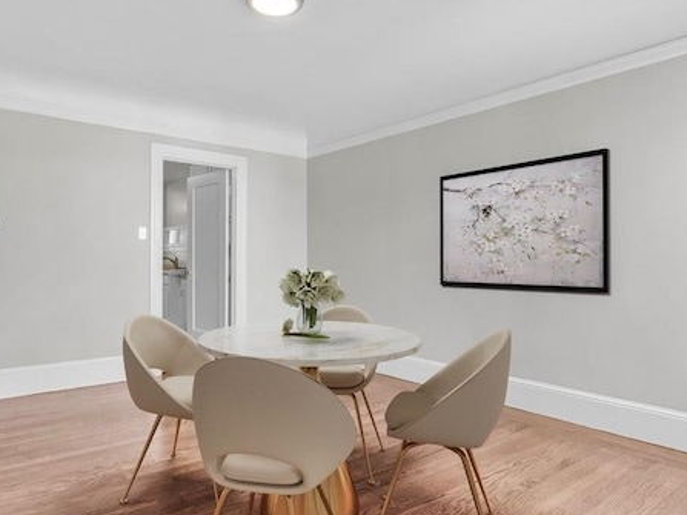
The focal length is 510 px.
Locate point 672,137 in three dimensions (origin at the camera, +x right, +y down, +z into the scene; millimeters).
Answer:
(1951, -717, 3198)

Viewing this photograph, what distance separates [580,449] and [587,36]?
95.8 inches

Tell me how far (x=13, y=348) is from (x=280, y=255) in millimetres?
2662

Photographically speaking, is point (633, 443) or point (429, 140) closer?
point (633, 443)

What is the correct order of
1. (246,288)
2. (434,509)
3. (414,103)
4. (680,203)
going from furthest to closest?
(246,288) → (414,103) → (680,203) → (434,509)

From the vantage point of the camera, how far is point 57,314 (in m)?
3.99

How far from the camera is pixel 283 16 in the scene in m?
2.76

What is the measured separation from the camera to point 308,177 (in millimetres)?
5751

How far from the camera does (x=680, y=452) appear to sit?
309cm

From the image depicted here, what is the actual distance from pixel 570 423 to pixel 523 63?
8.05 feet

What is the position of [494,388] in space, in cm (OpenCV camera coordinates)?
(53, 46, 185)

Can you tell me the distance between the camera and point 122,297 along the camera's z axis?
4367 mm

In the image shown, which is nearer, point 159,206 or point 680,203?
point 680,203

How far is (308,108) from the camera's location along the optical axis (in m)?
4.54

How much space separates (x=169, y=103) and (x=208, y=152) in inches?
27.7

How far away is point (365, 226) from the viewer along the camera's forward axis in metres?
5.10

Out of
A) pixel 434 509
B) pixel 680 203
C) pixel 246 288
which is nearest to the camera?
pixel 434 509

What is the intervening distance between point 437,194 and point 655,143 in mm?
1635

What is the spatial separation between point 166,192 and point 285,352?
6029mm

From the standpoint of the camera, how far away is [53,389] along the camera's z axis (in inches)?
156

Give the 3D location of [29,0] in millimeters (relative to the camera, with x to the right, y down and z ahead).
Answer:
(-1646, -1347, 2529)

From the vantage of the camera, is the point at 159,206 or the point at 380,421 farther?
the point at 159,206

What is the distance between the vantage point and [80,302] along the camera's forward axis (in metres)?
4.13
